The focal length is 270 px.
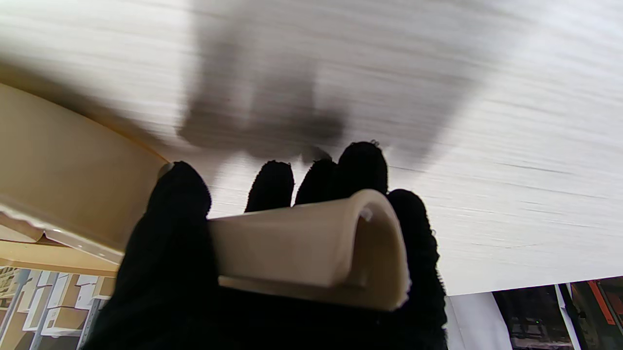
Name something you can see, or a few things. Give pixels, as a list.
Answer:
- dustpan handle (307,247)

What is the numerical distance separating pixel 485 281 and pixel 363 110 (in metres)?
0.40

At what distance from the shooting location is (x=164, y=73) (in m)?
0.09

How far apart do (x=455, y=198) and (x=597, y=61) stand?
94 mm

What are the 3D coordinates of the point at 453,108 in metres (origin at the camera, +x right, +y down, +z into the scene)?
(0.056, -0.026, 0.097)

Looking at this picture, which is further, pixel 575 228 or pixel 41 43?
pixel 575 228

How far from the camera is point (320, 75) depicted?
0.09 m

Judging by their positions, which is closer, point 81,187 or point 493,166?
point 81,187

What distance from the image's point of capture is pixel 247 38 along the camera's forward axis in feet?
0.26

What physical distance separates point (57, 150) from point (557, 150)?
195 mm

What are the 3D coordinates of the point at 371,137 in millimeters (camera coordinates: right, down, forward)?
(30, -18, 115)

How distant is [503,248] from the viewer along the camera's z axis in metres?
0.24

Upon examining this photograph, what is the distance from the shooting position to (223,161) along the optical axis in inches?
5.60

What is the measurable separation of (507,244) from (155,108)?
0.28m

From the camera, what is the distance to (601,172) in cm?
12.4

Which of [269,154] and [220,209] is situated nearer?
[269,154]

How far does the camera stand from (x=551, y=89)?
8.6cm

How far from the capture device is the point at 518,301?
1.59 meters
